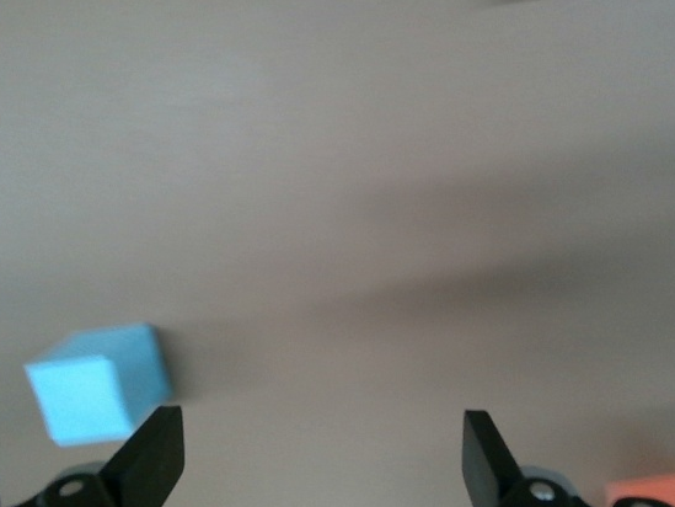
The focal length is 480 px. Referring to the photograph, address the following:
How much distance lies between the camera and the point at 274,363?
38.5 centimetres

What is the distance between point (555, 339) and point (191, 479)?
12.89 inches

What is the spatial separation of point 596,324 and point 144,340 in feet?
1.148

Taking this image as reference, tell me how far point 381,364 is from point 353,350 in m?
0.026

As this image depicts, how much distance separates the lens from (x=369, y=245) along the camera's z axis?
1.164 ft

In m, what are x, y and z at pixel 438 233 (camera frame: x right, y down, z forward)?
(0.074, -0.015, 0.348)

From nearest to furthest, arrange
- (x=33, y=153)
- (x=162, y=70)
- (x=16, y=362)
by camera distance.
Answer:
(x=162, y=70) < (x=33, y=153) < (x=16, y=362)

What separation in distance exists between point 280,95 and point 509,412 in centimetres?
30.2

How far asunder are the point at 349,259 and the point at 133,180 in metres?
0.171

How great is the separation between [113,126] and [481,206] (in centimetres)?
27.3

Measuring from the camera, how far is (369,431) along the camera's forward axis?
393 millimetres

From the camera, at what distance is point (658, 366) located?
0.358 metres

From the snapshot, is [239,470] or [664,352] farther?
[239,470]

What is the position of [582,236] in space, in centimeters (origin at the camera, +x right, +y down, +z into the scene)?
(17.9, -1.2, 33.9)

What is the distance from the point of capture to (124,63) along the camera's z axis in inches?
13.31

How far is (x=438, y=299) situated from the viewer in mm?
360

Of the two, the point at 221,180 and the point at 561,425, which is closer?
the point at 221,180

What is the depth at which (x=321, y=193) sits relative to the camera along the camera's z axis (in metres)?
0.348

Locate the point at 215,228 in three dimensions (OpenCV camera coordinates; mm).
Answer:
(-91, -19, 362)

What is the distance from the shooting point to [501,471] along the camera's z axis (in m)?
0.114

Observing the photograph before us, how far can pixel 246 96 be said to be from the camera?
336 mm

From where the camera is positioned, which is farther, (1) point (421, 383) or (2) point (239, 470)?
(2) point (239, 470)

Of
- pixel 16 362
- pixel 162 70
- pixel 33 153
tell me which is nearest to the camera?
pixel 162 70
